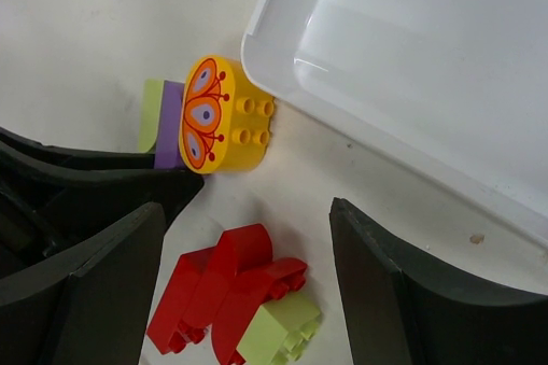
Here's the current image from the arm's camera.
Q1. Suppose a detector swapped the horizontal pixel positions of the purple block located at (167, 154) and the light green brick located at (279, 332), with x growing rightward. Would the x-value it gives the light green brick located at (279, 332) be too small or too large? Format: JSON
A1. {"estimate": "too small"}

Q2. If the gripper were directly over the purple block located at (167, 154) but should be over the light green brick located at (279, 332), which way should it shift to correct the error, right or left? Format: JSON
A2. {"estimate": "right"}

